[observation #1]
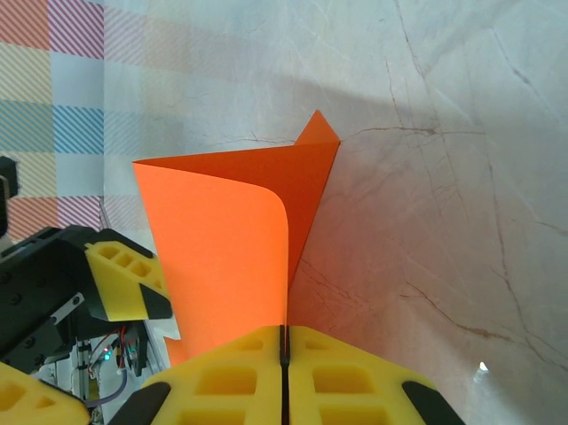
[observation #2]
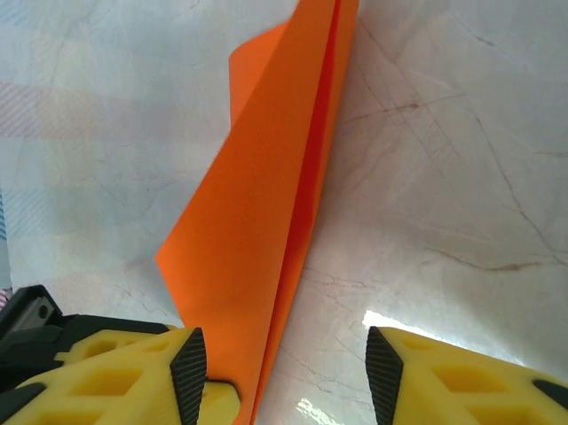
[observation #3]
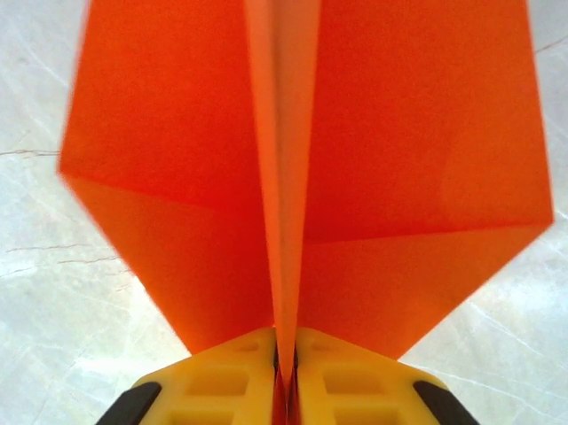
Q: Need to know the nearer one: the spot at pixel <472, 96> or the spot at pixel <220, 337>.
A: The spot at pixel <472, 96>.
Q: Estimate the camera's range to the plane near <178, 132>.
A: Around 8.4 cm.
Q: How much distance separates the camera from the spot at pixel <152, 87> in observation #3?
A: Around 8.1 cm.
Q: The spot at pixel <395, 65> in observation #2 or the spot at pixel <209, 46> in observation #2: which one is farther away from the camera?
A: The spot at pixel <209, 46> in observation #2.
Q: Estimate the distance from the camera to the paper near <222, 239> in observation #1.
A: Around 11.6 cm.
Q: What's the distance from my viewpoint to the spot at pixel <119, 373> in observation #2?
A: Around 7.0 cm.
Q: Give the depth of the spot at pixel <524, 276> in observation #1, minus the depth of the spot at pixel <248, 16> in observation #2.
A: -6.9 cm.
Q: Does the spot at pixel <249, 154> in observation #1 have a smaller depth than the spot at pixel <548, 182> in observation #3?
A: No.
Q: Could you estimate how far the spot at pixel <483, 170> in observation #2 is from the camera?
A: Around 9.6 cm.
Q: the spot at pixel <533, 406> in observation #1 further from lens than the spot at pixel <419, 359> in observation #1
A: No.
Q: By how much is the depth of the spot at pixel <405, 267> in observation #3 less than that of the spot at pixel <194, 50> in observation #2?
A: 7.8 cm.
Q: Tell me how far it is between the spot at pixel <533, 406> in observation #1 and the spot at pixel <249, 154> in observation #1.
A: Around 9.8 cm.
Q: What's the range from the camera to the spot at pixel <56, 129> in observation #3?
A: Around 8.5 cm.
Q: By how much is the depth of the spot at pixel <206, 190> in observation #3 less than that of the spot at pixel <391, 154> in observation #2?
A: 2.4 cm.
